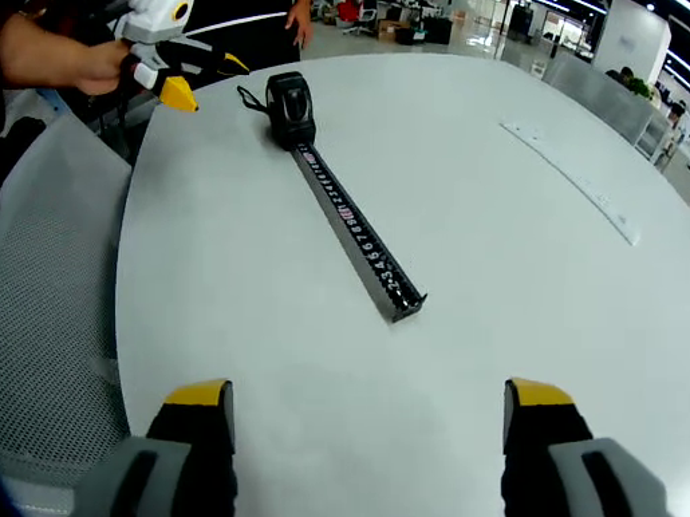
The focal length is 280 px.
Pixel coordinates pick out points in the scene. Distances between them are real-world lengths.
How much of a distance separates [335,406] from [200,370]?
10.0 centimetres

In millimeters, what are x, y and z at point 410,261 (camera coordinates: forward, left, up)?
(229, -54, -3)

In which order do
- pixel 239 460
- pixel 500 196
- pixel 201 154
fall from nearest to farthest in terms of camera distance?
pixel 239 460 → pixel 500 196 → pixel 201 154

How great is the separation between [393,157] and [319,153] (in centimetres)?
8.8

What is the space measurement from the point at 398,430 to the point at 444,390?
0.137 ft

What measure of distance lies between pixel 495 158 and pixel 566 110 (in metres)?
0.52

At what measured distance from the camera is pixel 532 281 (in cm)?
21.6

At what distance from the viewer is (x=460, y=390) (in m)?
0.17

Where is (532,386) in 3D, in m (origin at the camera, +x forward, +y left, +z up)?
(0.086, -0.073, -0.052)

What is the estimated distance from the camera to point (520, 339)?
0.19 meters

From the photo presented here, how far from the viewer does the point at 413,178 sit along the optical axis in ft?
0.96

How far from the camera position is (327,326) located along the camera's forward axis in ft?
0.65

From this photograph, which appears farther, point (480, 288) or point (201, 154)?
point (201, 154)

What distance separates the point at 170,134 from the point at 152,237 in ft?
0.80

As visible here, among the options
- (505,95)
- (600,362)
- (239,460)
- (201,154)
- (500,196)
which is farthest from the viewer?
(505,95)

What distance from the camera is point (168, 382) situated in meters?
0.17

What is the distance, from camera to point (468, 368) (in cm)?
17.6

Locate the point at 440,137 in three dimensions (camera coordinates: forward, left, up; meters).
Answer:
(0.349, -0.129, 0.168)

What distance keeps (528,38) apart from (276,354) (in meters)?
6.44

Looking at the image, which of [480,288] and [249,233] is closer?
[480,288]

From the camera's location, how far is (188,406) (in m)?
0.08

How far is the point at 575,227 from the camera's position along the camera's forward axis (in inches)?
10.17
